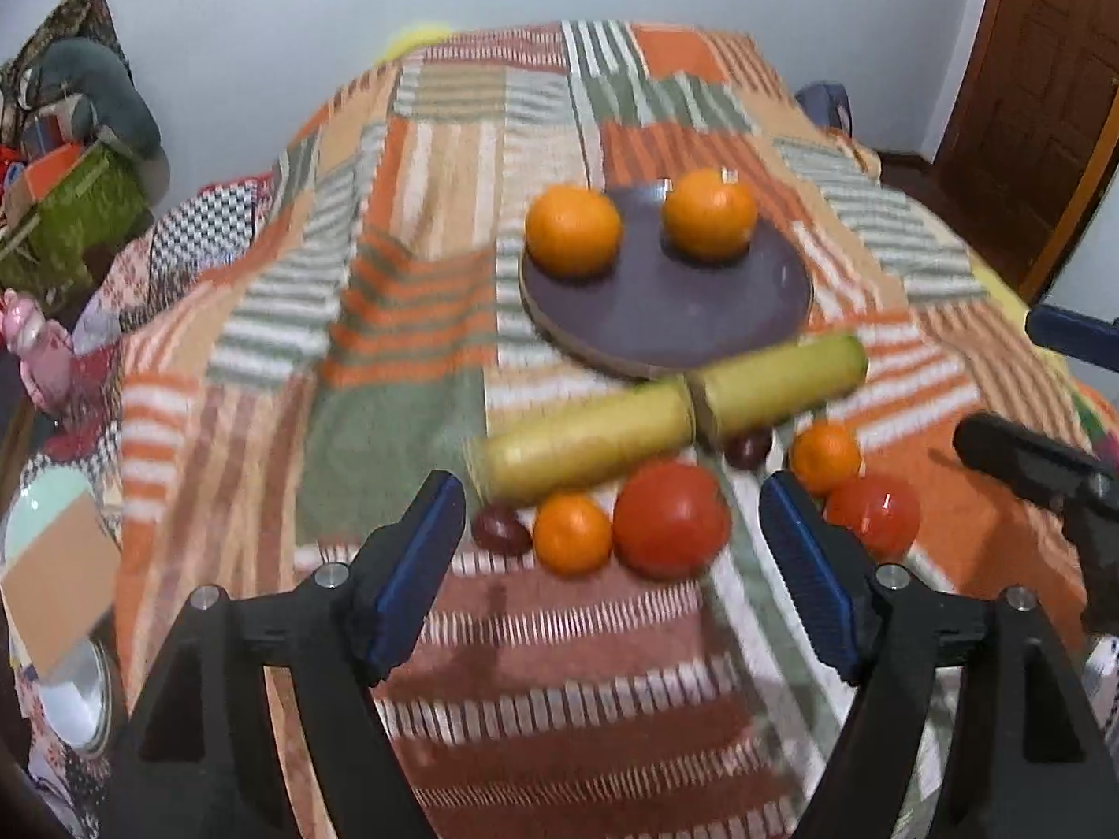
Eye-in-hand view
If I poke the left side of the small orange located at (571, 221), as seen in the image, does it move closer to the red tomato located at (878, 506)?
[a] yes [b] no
a

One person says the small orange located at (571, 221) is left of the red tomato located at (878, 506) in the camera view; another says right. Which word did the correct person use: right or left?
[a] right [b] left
b

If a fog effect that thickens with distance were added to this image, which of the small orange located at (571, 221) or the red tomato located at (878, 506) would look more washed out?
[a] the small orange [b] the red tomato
a

